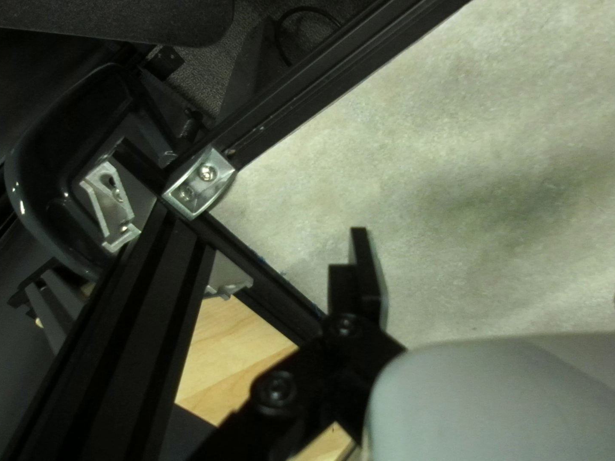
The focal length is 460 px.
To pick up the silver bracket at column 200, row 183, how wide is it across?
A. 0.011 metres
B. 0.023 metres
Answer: B
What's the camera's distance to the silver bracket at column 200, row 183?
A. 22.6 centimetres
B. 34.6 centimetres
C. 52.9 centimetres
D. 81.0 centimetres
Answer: A
